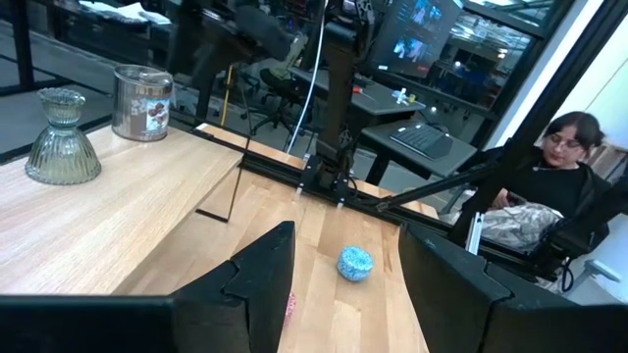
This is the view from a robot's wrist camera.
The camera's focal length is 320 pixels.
- the blue patterned holder - width (centimeters): 5.9
- camera-to-blue patterned holder distance (centimeters): 57.4
